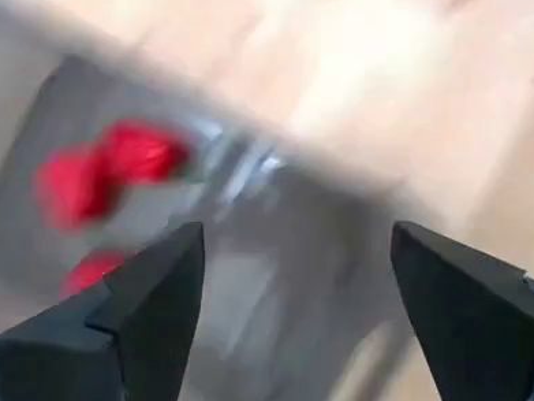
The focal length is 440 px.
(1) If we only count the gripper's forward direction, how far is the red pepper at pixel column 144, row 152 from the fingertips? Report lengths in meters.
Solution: 0.066 m.
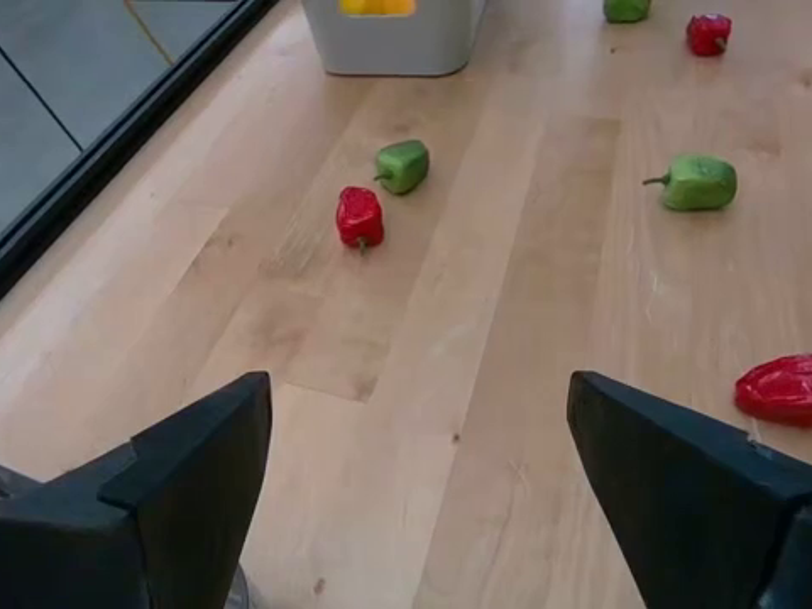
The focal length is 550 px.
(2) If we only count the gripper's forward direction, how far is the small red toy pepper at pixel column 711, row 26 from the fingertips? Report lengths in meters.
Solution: 0.347 m.
